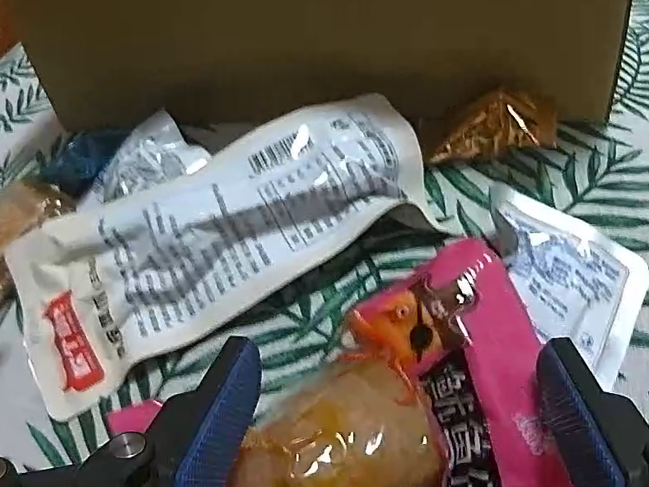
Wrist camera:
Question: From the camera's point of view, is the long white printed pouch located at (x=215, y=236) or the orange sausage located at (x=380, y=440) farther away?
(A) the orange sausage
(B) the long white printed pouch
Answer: B

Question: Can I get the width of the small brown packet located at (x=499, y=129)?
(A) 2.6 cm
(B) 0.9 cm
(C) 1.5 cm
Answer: A

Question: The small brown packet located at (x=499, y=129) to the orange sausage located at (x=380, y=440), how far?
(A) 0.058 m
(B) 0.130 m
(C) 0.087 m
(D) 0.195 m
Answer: B

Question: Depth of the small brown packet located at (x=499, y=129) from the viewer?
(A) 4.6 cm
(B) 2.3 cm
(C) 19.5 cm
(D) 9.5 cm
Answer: C

